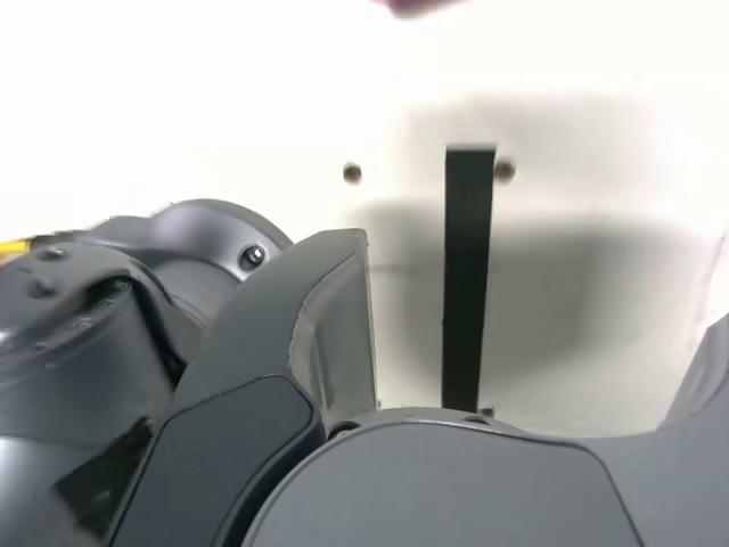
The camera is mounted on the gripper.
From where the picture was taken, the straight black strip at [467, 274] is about two hundred nine millimetres away.
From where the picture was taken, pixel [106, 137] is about two hundred thirteen millimetres away.
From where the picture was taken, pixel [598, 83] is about one hundred sixty-three millimetres away.
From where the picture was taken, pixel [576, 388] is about two hundred twenty-seven millimetres away.
